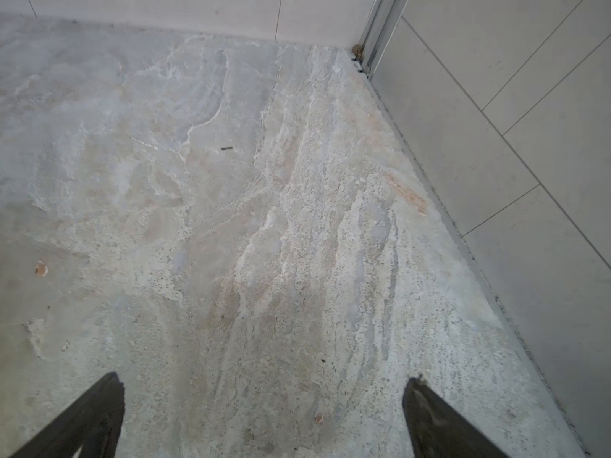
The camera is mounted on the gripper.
Relative to the camera, pixel column 430, row 266 sits at a depth of twenty-four centimetres.
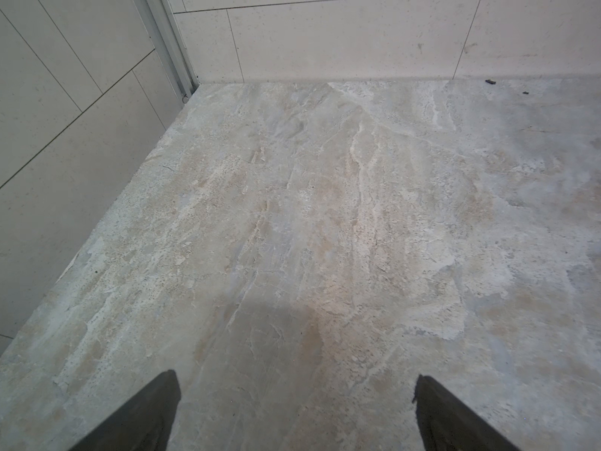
Relative to the camera, pixel column 358, row 284 sits at a depth of eighteen centimetres.
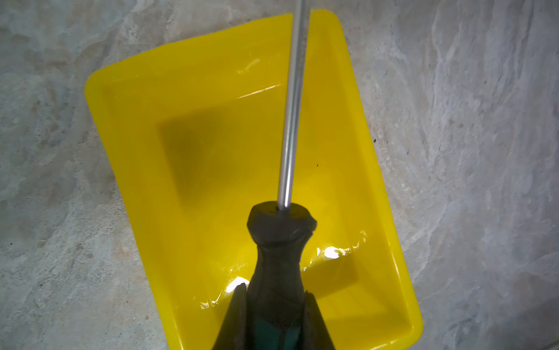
Relative to the camera, pixel column 180, row 77 sits at a depth of sixteen centimetres.
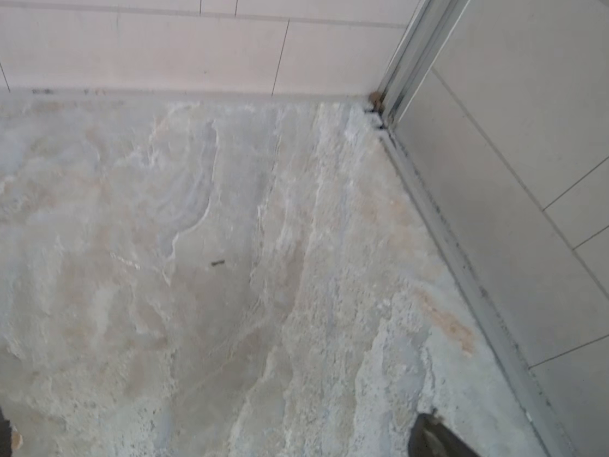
Relative to the camera, pixel column 265, row 109 sits at a depth of forty-one centimetres.
